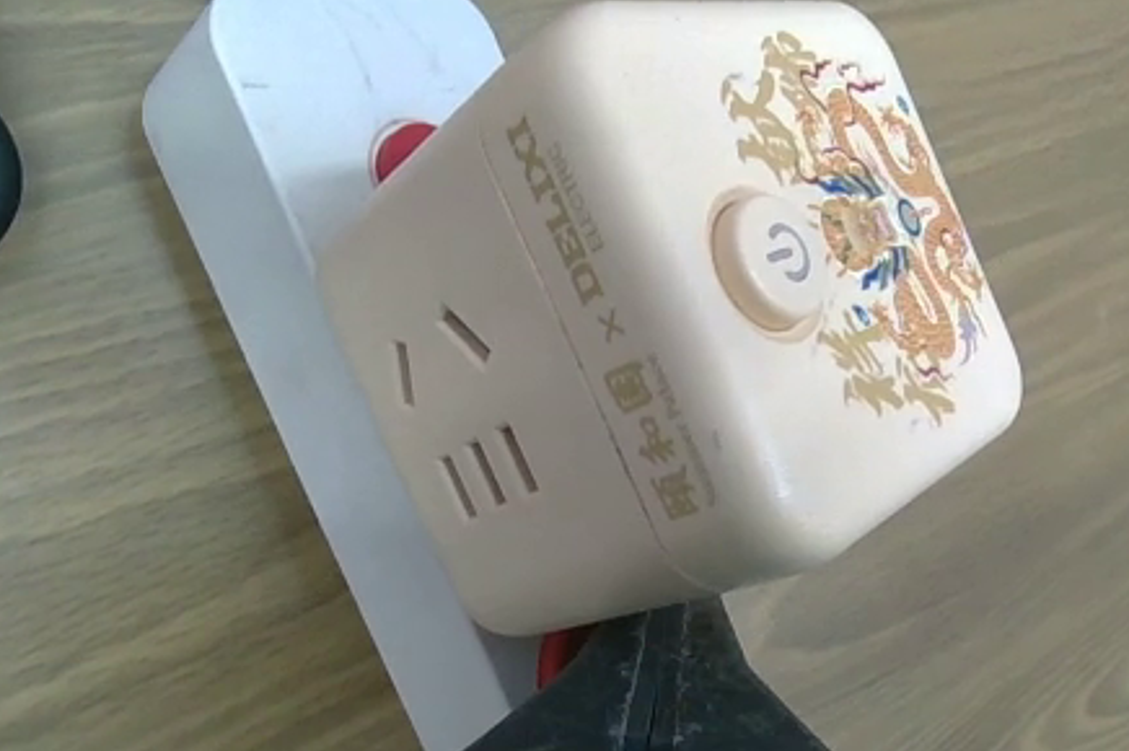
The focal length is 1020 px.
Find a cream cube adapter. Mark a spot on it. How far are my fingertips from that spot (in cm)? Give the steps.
Where the fingertips would meet: pixel (669, 601), depth ≈ 14.9 cm
Cream cube adapter: pixel (669, 327), depth ≈ 8.5 cm
Ahead = object depth - fingertip depth = 8.5 - 14.9 = -6.4 cm
Right of the fingertips ≈ 0.3 cm
Down from the fingertips ≈ -3.0 cm
Distance = √(ahead² + right² + down²) = √((-6.4)² + 0.3² + (-3.0)²) = 7.1 cm
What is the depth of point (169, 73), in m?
0.131
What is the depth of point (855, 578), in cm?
22.9
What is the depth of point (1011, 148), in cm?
23.7
